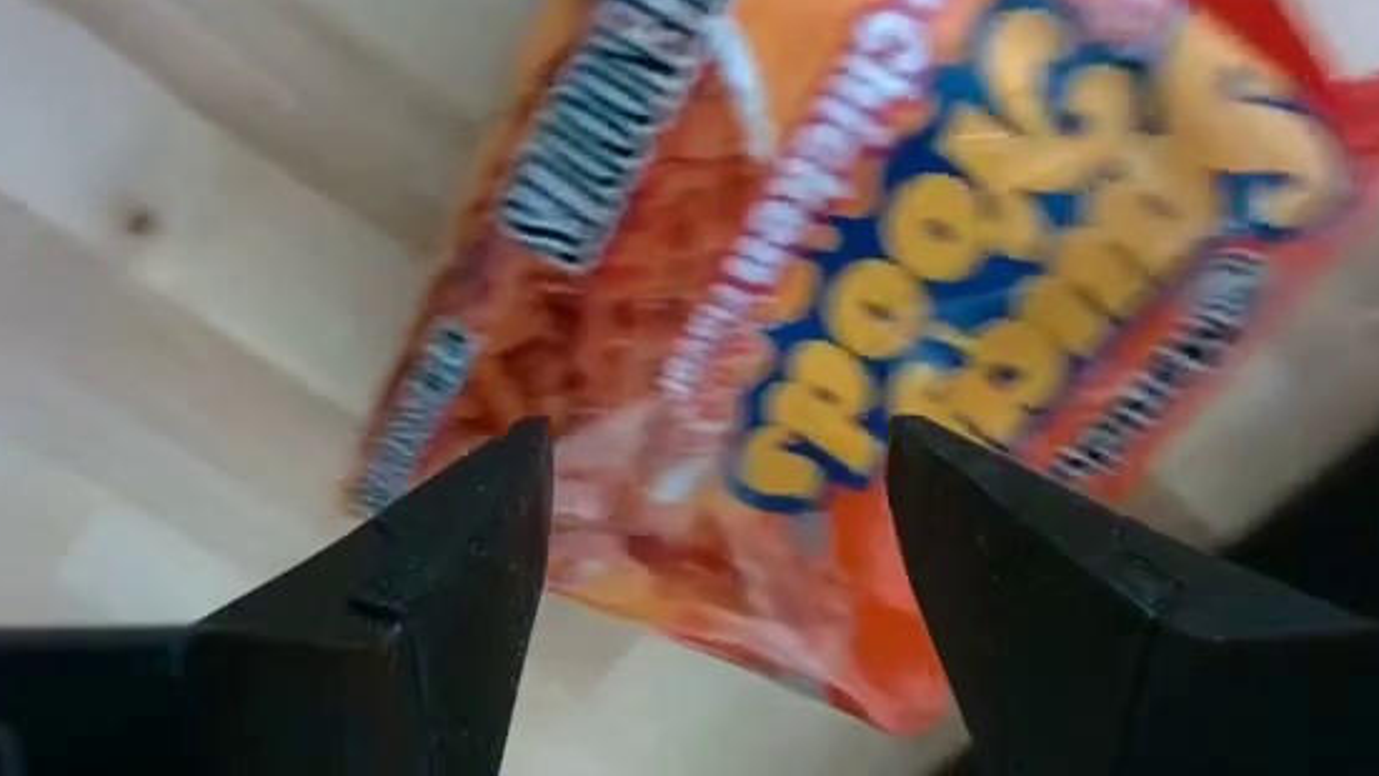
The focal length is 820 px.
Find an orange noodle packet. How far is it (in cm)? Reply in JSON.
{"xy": [937, 158], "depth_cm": 9.8}
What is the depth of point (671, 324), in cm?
10.1
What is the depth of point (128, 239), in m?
0.136
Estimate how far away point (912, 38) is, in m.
0.094
